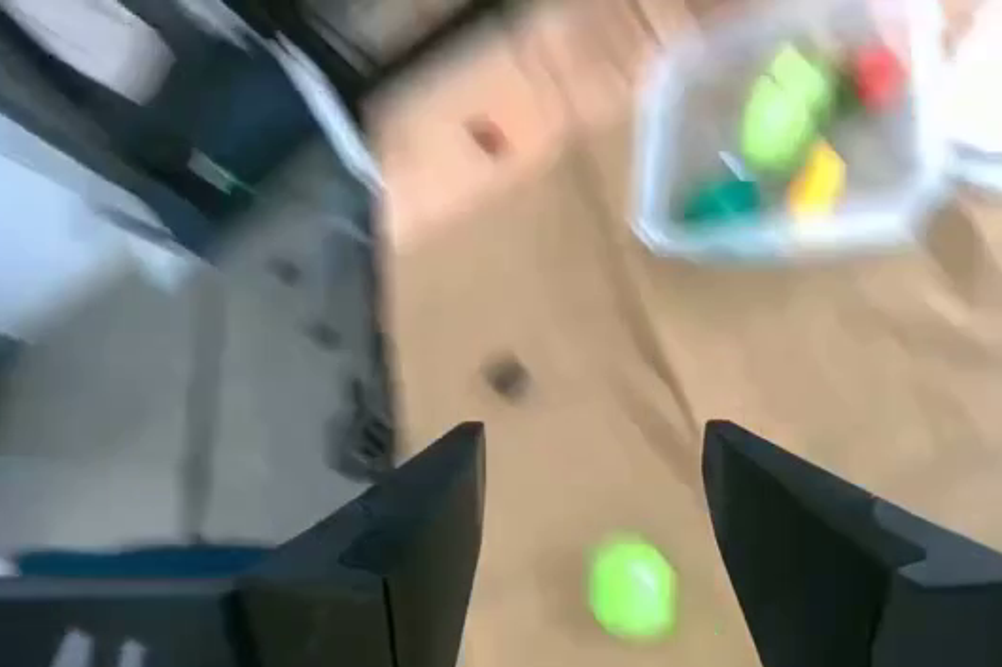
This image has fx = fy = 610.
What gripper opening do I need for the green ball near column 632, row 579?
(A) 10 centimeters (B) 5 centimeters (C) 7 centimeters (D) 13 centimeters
B
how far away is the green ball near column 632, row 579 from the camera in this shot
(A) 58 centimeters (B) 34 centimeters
B
